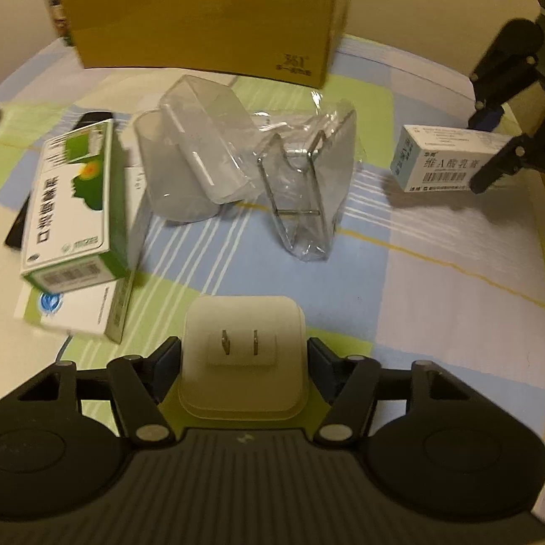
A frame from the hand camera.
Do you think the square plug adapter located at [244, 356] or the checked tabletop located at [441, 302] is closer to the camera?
The square plug adapter.
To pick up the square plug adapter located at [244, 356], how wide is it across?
5.6 cm.
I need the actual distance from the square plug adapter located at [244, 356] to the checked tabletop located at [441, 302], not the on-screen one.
13.8 cm.
